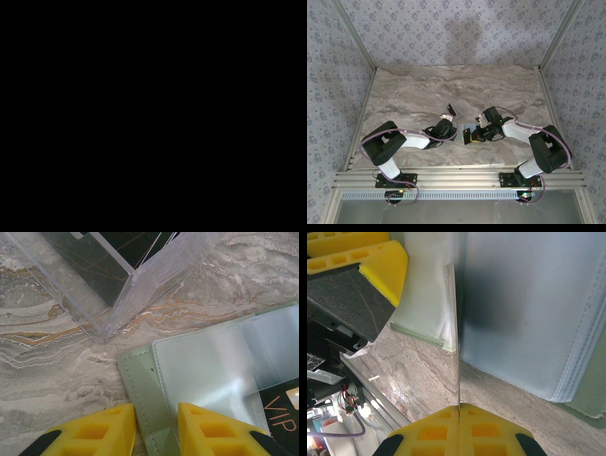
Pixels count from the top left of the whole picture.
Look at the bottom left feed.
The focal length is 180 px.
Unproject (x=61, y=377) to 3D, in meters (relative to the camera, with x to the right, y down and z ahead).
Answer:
(-0.045, 0.017, 0.091)

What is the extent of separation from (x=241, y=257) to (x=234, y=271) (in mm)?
18

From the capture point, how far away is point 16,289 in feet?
0.318

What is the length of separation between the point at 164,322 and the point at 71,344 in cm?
5.5

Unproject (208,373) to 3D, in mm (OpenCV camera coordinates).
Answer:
(32, 17, 103)

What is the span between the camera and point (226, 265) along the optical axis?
0.464 feet

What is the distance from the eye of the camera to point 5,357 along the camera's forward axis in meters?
0.087

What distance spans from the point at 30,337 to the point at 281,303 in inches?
6.92

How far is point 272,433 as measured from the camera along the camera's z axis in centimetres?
10.3

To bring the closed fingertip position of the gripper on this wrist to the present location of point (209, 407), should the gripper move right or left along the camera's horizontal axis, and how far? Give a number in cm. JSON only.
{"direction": "right", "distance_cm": 3.0}

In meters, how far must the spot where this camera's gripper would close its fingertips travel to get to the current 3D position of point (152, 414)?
0.003

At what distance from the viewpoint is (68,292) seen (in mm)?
101

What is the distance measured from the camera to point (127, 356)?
101 mm

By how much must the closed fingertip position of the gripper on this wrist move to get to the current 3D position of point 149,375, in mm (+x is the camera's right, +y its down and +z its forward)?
(-2, -18, 6)

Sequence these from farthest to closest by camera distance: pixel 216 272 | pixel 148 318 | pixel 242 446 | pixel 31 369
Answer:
pixel 216 272
pixel 148 318
pixel 31 369
pixel 242 446

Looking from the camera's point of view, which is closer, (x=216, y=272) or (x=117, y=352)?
(x=117, y=352)

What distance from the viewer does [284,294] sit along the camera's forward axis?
149mm

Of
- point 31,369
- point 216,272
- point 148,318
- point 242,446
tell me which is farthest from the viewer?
point 216,272

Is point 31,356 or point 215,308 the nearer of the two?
point 31,356

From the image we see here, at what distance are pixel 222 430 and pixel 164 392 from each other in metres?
0.036

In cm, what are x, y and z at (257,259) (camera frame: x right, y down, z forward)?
(8.9, -7.1, 15.2)

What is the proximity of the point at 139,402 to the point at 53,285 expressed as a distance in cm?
7.9

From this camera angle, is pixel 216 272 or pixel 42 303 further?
pixel 216 272

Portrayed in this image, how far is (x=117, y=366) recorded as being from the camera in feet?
0.326

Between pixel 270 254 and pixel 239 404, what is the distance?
0.445ft

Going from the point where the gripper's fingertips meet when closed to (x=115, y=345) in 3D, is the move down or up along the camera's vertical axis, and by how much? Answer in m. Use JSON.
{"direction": "up", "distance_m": 0.035}

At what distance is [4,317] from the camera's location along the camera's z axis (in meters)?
0.092
